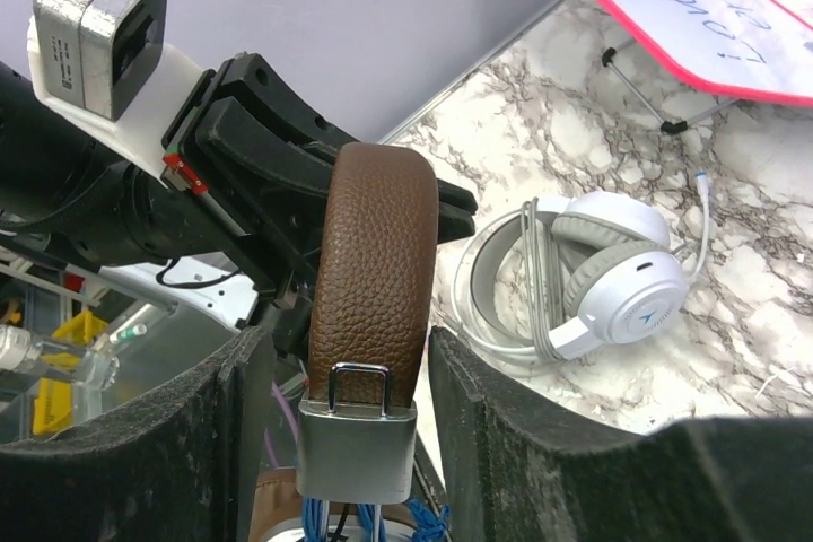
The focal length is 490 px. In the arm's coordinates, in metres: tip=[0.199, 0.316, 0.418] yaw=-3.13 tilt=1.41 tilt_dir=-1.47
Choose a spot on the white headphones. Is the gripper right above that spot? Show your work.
White headphones: pixel (628, 287)
Spot straight below the gripper: (576, 477)
Error right in the image ≈ 0.086 m
Error up in the image ≈ 0.132 m
Image right, in the arm's axes = (cos(yaw), sin(yaw)) = (cos(-3.13), sin(-3.13)) = (-1.000, -0.012)
Image up, in the arm's axes = (-sin(yaw), cos(yaw)) = (0.012, -1.000)
Move = error right · image right + error up · image up = 0.086 · (-1.000, -0.012) + 0.132 · (0.012, -1.000) = (-0.084, -0.133) m
Goal = tip + move = (0.199, 0.316) + (-0.084, -0.133) = (0.115, 0.183) m
Distance to move = √((-0.084)² + (-0.133)²) = 0.157 m
Lined up (within 0.02 m)? 0.157 ≥ 0.02, so no
